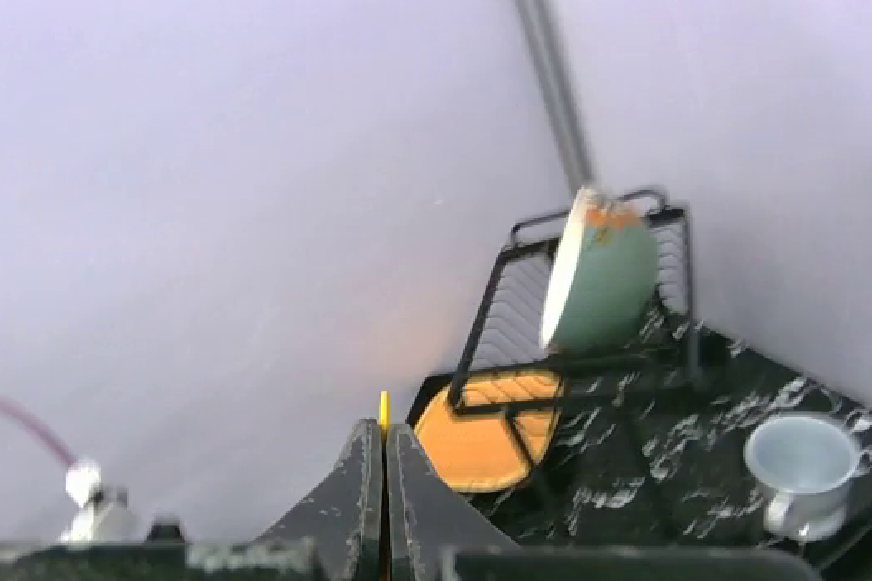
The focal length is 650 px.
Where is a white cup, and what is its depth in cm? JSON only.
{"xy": [803, 459], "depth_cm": 60.4}
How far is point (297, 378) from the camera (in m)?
0.855
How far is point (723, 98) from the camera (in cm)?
60.0
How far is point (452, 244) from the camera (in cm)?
85.9
